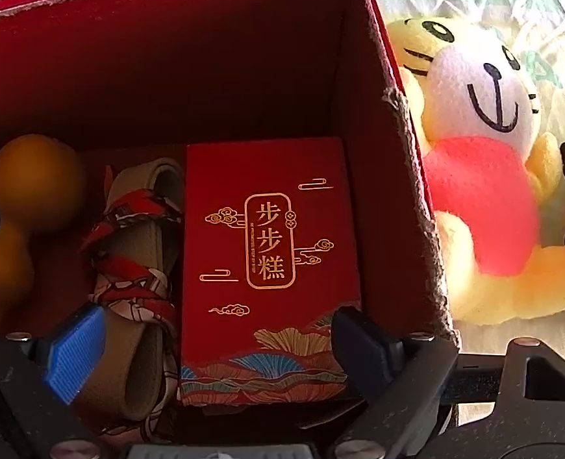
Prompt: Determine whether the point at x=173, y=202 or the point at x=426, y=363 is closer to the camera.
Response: point at x=426, y=363

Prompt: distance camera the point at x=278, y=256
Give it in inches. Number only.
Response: 8.5

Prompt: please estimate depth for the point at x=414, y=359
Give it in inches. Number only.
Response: 3.4

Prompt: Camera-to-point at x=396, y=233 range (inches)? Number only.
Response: 6.4

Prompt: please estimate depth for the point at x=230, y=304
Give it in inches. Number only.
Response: 8.2

